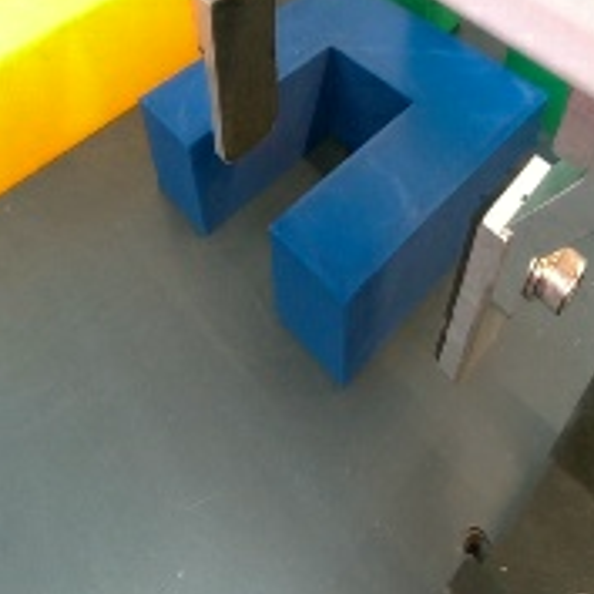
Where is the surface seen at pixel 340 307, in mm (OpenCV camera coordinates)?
(11, 2, 137)

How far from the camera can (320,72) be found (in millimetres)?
200

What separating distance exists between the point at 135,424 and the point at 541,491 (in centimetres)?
11.3

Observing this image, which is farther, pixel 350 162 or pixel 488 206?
pixel 350 162

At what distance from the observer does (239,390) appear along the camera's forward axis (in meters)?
0.158

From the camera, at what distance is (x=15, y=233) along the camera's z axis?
19.8 centimetres

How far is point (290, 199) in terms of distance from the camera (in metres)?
0.201

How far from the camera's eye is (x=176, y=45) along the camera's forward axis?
23.9 centimetres

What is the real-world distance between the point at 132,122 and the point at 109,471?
0.126 metres

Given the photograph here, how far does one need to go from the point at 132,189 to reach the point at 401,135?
105 mm

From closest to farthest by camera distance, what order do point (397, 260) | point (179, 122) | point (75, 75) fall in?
point (397, 260), point (179, 122), point (75, 75)

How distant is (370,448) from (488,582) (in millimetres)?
67

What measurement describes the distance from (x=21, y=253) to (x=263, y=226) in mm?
88

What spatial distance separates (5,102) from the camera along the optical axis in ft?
0.648

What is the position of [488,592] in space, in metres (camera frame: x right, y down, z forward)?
(0.030, 0.035, 0.079)

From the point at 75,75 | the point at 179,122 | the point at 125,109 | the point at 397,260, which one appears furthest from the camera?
the point at 125,109

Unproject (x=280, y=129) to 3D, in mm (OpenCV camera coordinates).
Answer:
(-6, -46, 197)

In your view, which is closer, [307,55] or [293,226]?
[293,226]

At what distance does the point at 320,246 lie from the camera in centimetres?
14.5

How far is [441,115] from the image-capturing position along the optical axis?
0.173 meters

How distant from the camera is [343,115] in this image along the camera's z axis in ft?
0.681

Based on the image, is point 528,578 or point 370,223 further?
point 370,223

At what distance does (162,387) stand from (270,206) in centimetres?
6.8
